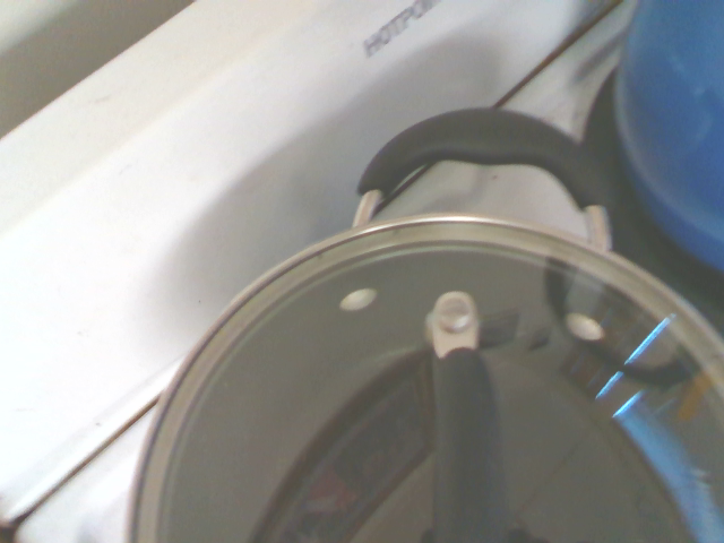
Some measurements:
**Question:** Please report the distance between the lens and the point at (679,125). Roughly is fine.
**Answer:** Relative to the camera, the point at (679,125) sits at a depth of 26 cm.

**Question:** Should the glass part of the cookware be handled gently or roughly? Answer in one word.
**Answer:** Gently

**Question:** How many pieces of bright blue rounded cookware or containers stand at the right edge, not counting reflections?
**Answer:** There is one blue rounded item at the right edge.

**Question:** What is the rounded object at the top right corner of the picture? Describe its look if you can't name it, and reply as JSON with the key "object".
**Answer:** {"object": "smooth, shiny blue rounded object"}

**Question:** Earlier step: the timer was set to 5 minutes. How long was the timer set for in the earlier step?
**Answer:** 5 minutes

